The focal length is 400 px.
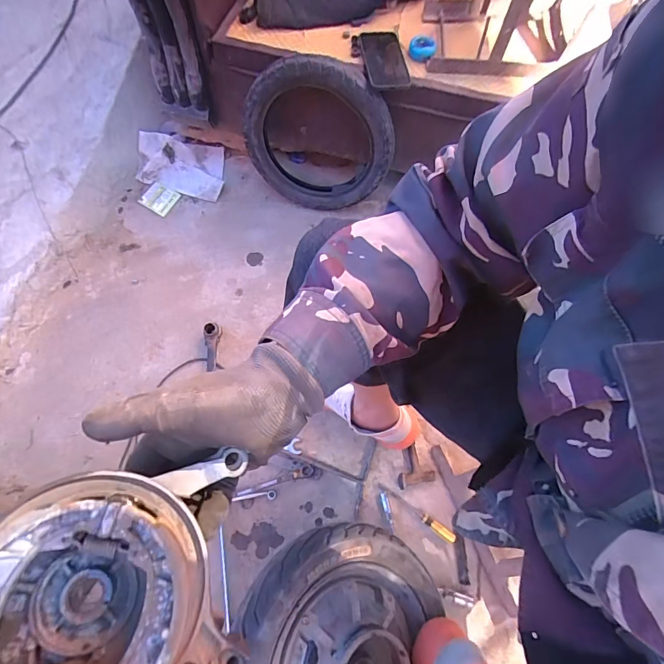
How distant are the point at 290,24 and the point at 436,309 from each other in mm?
844

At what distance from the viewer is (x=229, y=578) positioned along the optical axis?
0.741 metres

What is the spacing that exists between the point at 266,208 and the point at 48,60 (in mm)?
659

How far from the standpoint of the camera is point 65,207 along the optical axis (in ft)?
3.051

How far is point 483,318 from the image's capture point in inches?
16.34

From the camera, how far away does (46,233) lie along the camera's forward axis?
911mm

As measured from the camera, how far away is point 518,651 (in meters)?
0.698

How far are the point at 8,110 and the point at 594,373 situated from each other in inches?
52.96

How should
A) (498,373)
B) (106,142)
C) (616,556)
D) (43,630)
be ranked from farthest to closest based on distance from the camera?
(106,142) > (498,373) > (43,630) > (616,556)

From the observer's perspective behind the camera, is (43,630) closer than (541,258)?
Yes

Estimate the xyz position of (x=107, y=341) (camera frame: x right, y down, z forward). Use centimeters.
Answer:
(-52.7, 2.1, 91.5)

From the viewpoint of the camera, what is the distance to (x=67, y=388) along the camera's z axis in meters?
0.876

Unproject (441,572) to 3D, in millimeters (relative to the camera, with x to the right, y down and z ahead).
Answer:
(198, 437, 736)

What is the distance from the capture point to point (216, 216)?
104.9 cm

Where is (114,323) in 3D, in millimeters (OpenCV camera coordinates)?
(-517, -22, 929)

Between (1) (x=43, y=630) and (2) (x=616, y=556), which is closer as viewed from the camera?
(2) (x=616, y=556)

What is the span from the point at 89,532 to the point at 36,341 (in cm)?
91.6

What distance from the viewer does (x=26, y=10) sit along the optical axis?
99.0 centimetres

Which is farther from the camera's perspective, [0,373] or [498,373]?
[0,373]

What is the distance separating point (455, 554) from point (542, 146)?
723mm

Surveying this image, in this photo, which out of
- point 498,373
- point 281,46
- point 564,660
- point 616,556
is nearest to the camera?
point 616,556

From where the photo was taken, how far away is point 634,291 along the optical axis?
20.9 cm

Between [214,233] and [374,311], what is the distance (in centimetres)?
82.6
